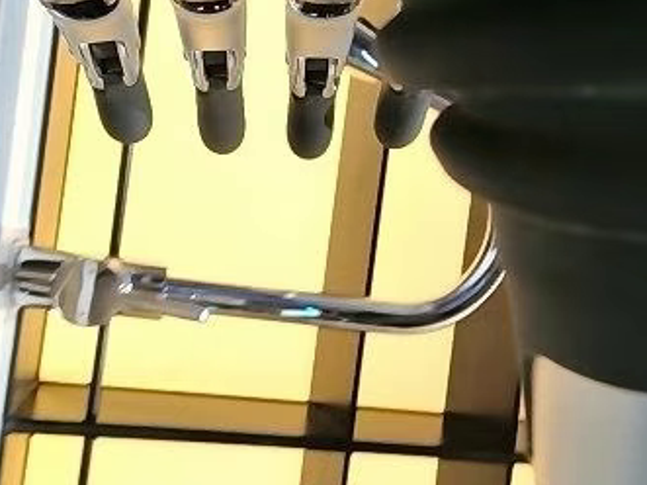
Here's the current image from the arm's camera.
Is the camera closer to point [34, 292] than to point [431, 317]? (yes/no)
Yes.
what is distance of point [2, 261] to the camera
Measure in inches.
13.2
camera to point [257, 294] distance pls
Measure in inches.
16.4
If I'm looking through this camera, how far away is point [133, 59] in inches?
5.8
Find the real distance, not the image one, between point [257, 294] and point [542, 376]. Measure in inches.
13.7
